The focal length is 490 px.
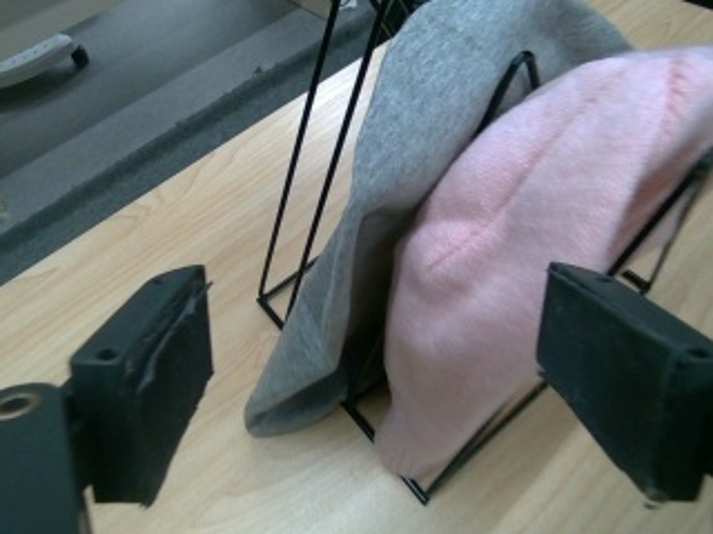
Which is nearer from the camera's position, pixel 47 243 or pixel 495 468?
pixel 495 468

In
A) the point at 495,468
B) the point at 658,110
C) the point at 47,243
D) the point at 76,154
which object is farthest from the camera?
the point at 76,154

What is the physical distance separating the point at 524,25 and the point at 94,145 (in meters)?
1.413

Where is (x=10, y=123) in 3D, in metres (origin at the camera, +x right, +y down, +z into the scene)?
(-1.054, -0.438, 1.395)

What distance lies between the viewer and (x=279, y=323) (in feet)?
1.011

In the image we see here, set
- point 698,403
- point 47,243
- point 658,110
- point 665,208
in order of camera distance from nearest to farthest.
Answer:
point 698,403, point 658,110, point 665,208, point 47,243

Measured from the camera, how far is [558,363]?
0.094 meters

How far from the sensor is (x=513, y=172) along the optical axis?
13.8 centimetres

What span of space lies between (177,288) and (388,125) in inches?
3.24

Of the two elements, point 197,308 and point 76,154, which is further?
point 76,154

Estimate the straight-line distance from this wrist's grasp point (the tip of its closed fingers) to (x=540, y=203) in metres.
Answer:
0.054

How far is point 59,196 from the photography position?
1213 millimetres

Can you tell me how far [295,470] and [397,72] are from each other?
21.1cm

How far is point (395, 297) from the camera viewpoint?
0.550 ft

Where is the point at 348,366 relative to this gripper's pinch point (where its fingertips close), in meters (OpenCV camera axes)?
(-0.007, 0.046, 0.148)

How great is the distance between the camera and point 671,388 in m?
0.067

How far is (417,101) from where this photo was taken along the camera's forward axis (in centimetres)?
14.6

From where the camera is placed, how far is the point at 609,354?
0.260 feet

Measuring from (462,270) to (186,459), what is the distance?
0.683 feet

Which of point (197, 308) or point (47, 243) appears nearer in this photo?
point (197, 308)

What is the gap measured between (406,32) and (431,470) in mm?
211

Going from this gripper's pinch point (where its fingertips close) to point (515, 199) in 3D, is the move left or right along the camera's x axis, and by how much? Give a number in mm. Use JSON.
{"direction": "right", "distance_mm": 42}

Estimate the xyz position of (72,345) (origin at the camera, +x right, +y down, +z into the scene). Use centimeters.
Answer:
(-19.1, 5.3, 31.3)

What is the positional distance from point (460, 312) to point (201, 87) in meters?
1.468

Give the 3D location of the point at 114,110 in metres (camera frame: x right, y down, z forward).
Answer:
(-0.721, -0.468, 1.391)

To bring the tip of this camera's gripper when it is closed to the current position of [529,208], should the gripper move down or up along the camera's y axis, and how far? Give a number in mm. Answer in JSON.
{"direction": "up", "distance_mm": 23}

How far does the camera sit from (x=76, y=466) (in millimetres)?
56
